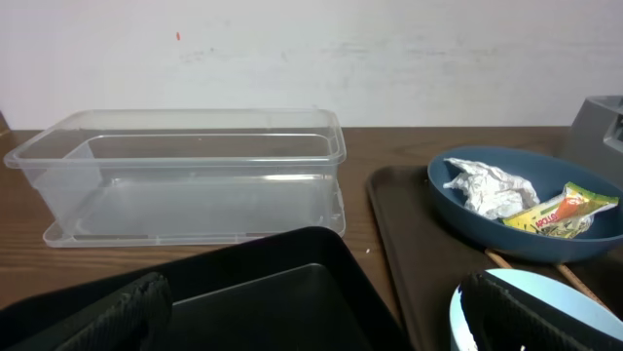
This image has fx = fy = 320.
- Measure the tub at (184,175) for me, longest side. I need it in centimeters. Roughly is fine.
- around 29 cm
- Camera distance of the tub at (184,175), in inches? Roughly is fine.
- around 12 in
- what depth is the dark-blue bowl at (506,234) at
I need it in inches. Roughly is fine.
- around 11 in
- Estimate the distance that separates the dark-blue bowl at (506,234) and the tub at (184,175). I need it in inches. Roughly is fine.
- around 12 in
